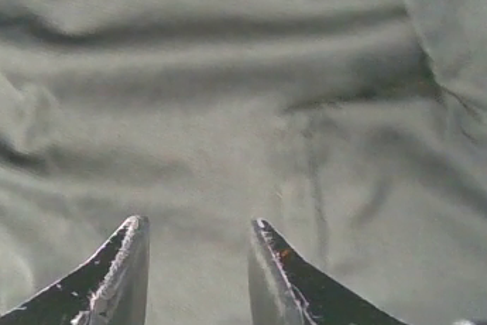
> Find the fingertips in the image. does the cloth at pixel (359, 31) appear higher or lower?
Higher.
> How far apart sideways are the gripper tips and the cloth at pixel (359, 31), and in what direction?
Right: 62 mm.
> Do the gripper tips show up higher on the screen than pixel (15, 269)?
Yes.
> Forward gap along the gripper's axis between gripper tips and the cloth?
Around 93 mm.
